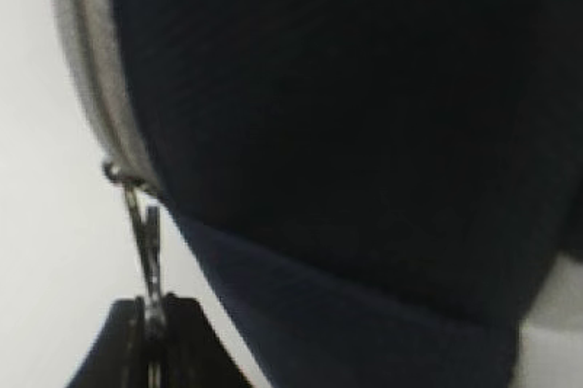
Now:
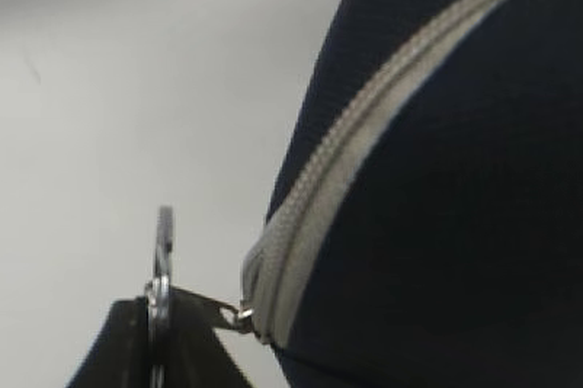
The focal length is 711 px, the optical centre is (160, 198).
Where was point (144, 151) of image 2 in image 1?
[28, 81]
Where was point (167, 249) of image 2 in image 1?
moved
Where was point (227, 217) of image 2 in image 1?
hidden
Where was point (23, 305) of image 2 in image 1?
out of view
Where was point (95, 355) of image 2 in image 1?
on the gripper
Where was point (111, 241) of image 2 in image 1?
out of view
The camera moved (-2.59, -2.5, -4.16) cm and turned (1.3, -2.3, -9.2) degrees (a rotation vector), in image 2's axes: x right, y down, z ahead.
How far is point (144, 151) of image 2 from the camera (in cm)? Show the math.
In image 1: (28, 81)
Lens distortion: small
With the camera's turn undone = (28, 81) rotated by (-1.3, 2.3, 9.2) degrees = (76, 81)
Shift in y = 81 - 151 = -70 px
Pixels from centre = 81 - 198 = -117 px
Depth = (focal length * move down - pixels from centre * move ahead) / shift = (711 * (-2.5) - (-117) * (-4.16)) / (-70) = (-1777.5 - 486.72) / (-70) = -2264.22 / (-70) = 32.3 cm
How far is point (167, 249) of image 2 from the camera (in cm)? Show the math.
In image 1: it moved, so can't triangulate
Depth by eye: about 28.0 cm
